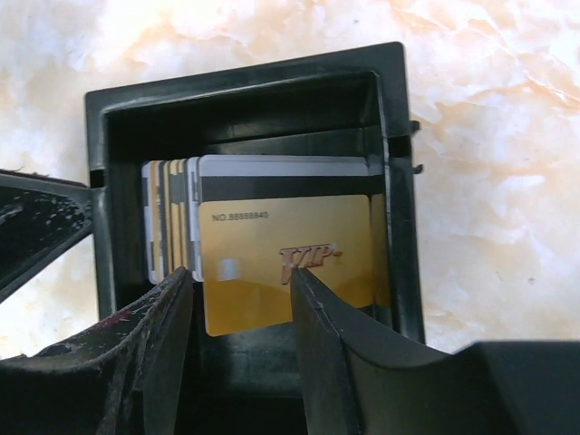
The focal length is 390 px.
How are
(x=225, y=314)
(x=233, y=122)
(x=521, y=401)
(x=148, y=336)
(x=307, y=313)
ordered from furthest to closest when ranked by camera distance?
(x=233, y=122) → (x=225, y=314) → (x=307, y=313) → (x=148, y=336) → (x=521, y=401)

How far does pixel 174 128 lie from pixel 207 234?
5.4cm

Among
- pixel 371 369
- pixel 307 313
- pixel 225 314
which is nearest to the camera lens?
pixel 371 369

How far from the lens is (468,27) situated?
0.666 feet

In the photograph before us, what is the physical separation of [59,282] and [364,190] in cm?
19.7

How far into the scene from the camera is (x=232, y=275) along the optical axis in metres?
0.145

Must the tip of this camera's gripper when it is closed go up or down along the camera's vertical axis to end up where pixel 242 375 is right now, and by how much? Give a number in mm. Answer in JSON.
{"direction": "down", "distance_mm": 68}

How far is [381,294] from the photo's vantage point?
144 mm

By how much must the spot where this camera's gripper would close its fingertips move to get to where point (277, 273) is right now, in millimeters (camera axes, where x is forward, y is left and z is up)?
(2, -13, 0)

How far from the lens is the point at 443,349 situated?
0.206 m

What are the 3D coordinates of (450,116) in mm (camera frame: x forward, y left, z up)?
(204, -80, 51)

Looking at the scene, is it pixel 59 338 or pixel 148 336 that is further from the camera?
pixel 59 338

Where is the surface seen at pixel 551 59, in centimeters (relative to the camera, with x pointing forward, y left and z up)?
(19.9, -12.4, 7.6)

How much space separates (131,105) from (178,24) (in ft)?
0.349

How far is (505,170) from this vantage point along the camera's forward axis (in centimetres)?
20.2

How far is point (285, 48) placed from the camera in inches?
8.45

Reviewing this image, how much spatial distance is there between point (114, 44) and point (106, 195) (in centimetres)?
13.1

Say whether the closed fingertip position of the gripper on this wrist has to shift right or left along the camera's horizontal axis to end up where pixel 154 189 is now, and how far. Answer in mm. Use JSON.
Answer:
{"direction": "left", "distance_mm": 37}

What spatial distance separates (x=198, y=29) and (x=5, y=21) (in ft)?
0.444

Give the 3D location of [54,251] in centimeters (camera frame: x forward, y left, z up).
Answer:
(14.7, 9.3, -1.3)

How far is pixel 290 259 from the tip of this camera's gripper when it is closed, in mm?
19

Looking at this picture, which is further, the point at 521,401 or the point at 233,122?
the point at 233,122

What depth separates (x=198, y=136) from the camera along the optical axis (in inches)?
7.08

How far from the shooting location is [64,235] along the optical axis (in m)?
0.148

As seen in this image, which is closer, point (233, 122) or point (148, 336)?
point (148, 336)

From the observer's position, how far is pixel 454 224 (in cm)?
20.5

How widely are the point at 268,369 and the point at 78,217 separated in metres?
0.130
